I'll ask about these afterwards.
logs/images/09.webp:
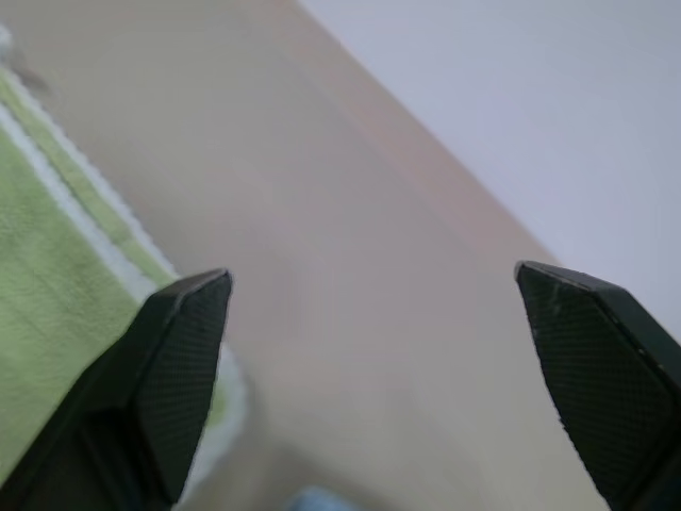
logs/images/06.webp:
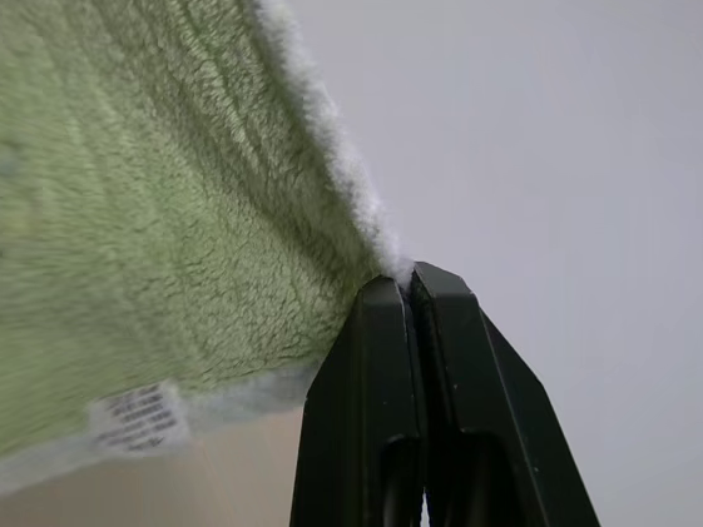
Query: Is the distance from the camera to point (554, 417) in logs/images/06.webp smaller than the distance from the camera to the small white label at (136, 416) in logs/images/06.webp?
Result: Yep
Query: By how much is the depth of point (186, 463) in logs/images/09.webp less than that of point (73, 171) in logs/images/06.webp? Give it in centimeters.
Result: 2.6 cm
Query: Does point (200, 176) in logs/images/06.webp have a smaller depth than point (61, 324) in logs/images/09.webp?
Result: Yep
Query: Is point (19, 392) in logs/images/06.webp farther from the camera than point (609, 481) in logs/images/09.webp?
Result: Yep
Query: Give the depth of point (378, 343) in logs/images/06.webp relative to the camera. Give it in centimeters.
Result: 7.0 cm
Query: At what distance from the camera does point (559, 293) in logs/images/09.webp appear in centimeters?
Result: 8.4 cm
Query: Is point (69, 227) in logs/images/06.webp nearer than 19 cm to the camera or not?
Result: Yep
